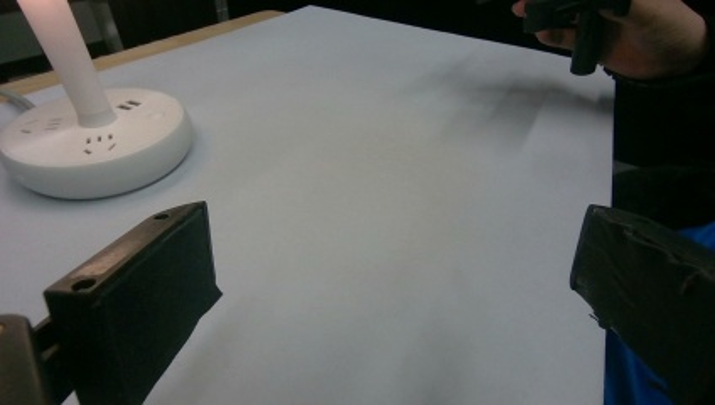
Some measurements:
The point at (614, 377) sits 17 cm from the camera.
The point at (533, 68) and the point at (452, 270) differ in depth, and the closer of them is the point at (452, 270).
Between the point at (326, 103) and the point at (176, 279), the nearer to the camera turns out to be the point at (176, 279).
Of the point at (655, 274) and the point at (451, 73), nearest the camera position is the point at (655, 274).
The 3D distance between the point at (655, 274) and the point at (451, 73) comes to 43 cm.
